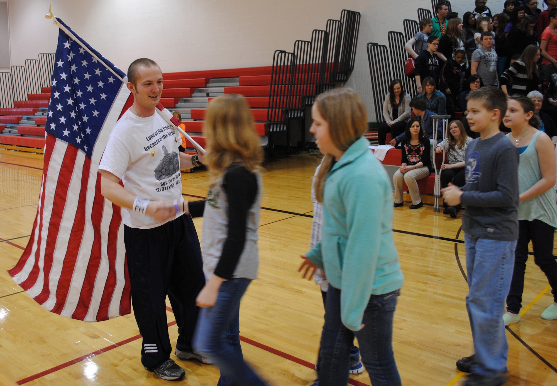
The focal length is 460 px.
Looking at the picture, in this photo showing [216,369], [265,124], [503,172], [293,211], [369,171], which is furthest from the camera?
[265,124]

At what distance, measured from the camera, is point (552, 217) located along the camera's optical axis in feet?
8.14

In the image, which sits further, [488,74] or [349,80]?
[349,80]

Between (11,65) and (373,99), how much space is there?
15470 millimetres

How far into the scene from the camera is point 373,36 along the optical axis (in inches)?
373

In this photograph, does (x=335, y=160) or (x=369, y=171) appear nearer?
(x=369, y=171)

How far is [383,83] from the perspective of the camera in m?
8.66

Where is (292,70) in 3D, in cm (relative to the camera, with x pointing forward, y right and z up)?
(893, 28, 240)

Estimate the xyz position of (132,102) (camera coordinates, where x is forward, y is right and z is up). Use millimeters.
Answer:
(2570, -821, 509)

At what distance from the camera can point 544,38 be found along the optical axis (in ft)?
21.1

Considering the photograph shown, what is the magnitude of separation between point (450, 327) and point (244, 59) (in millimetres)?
9960

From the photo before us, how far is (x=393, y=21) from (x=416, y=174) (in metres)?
4.54

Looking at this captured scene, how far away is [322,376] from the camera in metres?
1.49

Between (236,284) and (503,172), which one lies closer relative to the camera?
(236,284)

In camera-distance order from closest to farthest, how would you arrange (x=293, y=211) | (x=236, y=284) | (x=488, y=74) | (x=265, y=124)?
(x=236, y=284) → (x=293, y=211) → (x=488, y=74) → (x=265, y=124)

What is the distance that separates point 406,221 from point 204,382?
3467mm

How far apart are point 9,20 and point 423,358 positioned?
2053 cm

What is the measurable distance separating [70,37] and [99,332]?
172cm

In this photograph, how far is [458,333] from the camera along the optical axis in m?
2.64

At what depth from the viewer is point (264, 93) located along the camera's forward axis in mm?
9641

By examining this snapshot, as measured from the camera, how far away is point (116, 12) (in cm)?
1437

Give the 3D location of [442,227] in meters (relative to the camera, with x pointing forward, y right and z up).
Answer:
(4.87, 1.75, -0.36)

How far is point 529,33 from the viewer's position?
22.1 feet
